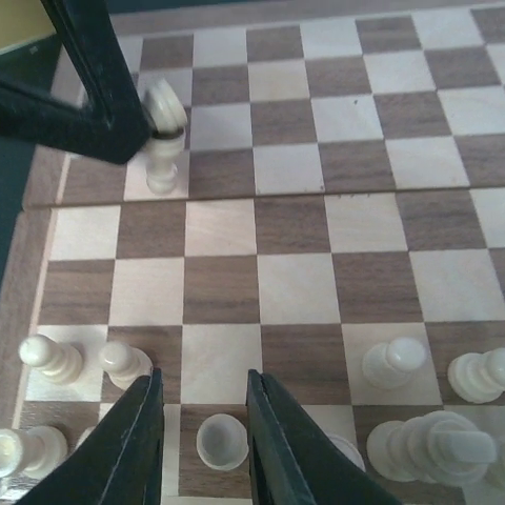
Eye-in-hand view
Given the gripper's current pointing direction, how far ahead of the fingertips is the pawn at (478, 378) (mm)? 30mm
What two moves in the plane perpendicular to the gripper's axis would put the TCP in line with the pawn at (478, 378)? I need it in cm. Right by 8.9cm; down by 2.2cm
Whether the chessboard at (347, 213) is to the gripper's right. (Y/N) Y
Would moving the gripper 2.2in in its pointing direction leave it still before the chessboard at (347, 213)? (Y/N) Y
